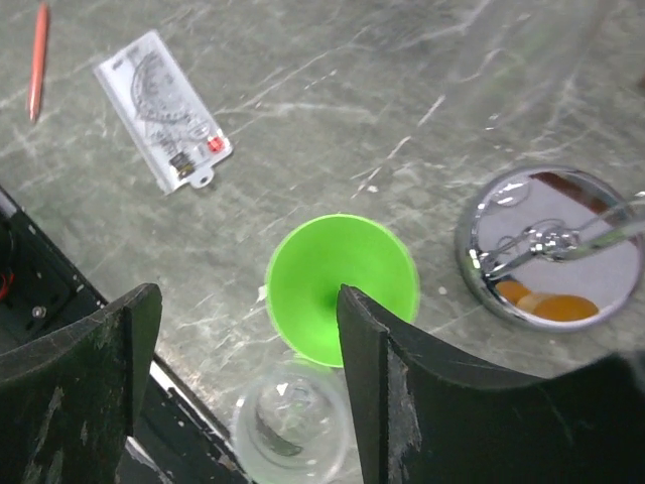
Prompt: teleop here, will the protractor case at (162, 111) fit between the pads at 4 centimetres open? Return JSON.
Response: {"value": false}

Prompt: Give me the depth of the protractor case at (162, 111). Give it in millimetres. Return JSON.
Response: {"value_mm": 458}

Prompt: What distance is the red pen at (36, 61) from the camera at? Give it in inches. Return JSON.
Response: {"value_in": 19.3}

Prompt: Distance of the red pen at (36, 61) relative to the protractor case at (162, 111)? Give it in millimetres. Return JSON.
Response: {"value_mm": 168}

